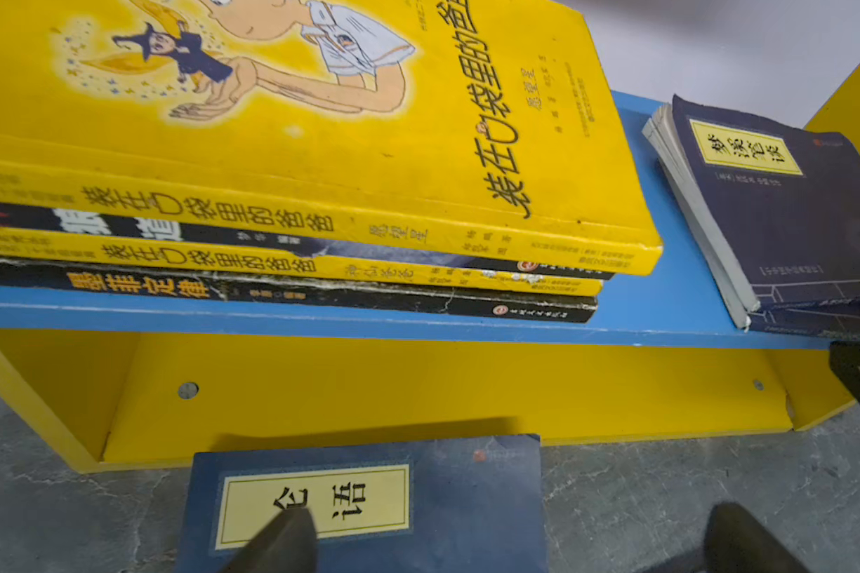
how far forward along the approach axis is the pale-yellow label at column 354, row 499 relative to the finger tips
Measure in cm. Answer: Roughly 11.2 cm.
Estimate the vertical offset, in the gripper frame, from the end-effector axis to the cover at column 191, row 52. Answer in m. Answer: Move the gripper 0.078 m up.
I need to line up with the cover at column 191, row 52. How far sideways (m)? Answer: Best guess: 0.094 m to the left.
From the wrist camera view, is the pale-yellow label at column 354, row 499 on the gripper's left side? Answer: Yes
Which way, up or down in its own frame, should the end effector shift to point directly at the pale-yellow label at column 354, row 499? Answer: Shift down.
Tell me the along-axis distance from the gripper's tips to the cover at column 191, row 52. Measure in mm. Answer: Roughly 94 mm.
